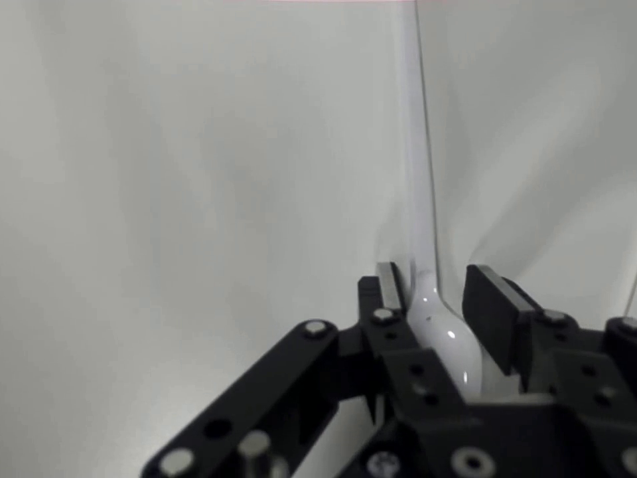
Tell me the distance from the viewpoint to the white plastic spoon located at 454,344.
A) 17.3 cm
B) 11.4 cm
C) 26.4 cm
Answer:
A
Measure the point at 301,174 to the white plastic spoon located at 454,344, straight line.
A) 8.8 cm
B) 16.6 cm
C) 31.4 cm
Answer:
A
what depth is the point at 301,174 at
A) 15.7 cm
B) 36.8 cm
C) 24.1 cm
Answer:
A
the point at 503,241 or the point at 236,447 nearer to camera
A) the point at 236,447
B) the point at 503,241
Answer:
A
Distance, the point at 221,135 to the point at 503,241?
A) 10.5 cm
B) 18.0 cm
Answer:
A
